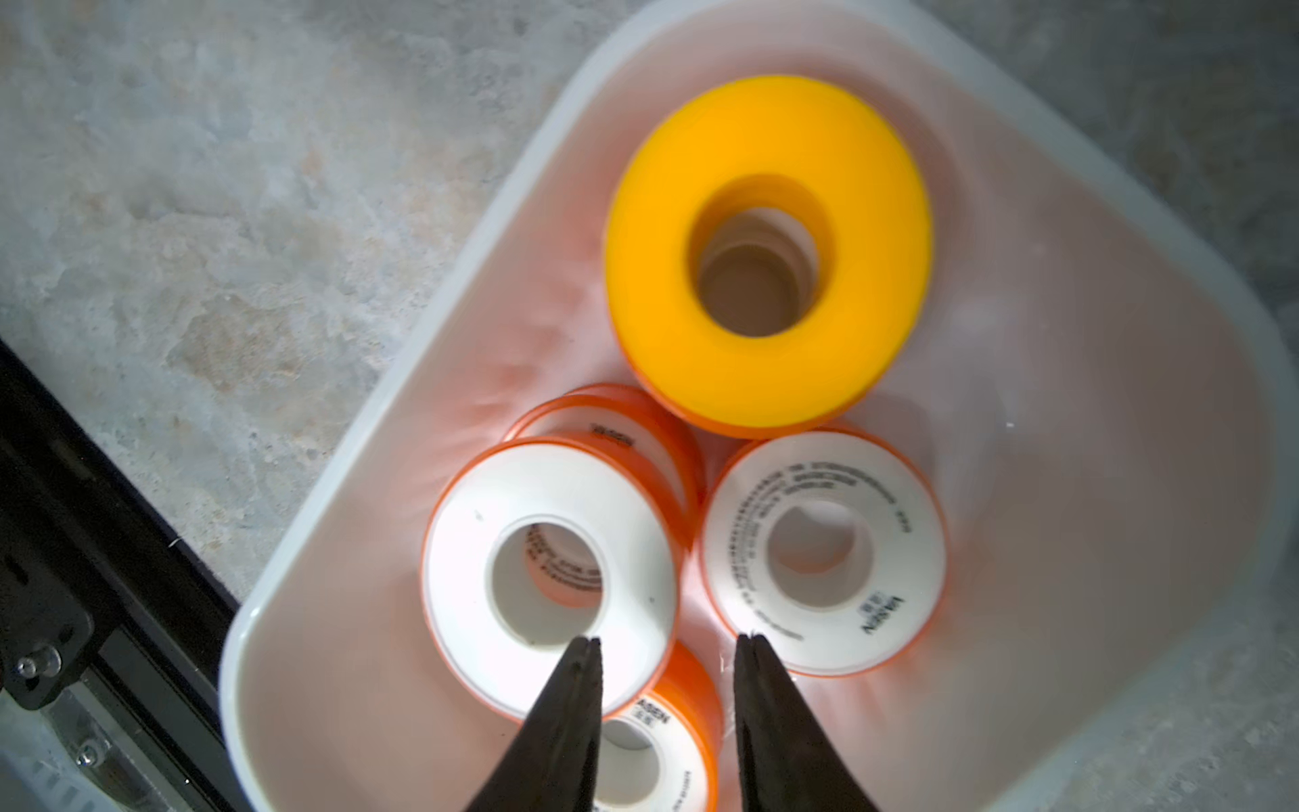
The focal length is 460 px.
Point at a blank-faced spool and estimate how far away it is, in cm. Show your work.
Pixel: (570, 480)
Edges: (422, 566), (676, 587)
Apparent size = sqrt((676 - 422)^2 + (587 - 566)^2) = 255 px
Physical size ≈ 6.5 cm
Distance = focal length * physical size / apparent size = 460 * 6.5 / 255 = 11.7 cm
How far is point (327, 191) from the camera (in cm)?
16.5
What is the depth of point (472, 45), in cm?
15.2
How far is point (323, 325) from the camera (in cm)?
17.2
